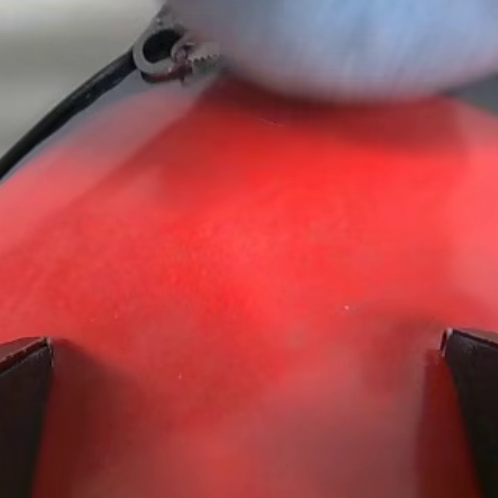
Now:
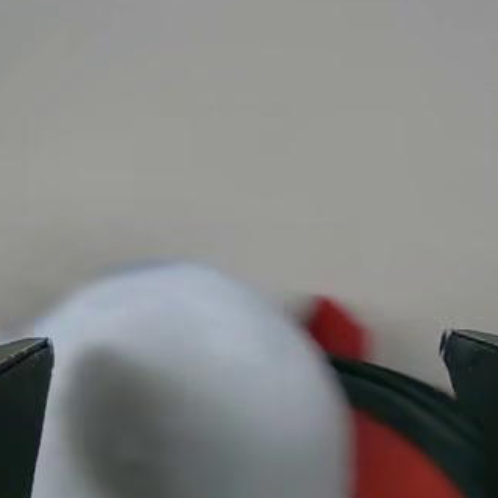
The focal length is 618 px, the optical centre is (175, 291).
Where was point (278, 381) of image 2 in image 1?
moved
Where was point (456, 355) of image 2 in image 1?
on the gripper
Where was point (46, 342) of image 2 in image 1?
on the gripper
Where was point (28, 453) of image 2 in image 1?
on the gripper
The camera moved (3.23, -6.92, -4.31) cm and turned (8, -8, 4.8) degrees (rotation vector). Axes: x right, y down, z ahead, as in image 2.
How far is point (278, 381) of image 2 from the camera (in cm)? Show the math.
Same point in image 1: it moved, so can't triangulate
Estimated depth ≈ 10.9 cm
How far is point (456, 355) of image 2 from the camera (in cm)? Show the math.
Same point in image 1: it moves with the camera, so can't triangulate
Estimated depth ≈ 9.8 cm
